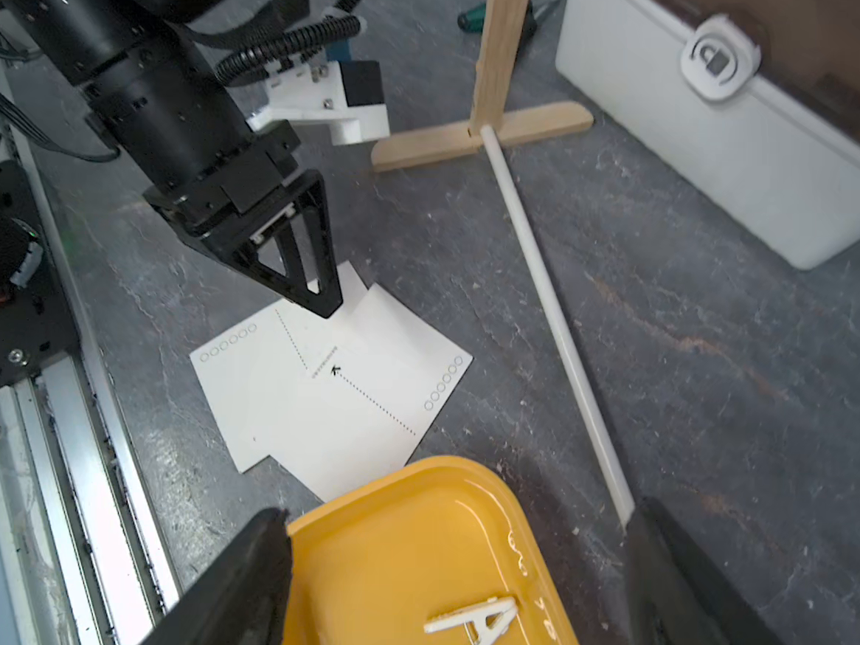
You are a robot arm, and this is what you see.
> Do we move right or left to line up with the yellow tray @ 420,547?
left
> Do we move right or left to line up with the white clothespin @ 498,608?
right
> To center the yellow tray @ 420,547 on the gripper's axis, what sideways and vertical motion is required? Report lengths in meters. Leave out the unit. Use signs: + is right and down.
(-0.02, 0.22)
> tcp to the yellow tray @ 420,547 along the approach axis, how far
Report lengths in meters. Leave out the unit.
0.16
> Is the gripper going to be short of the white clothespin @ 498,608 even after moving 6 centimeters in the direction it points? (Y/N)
Y
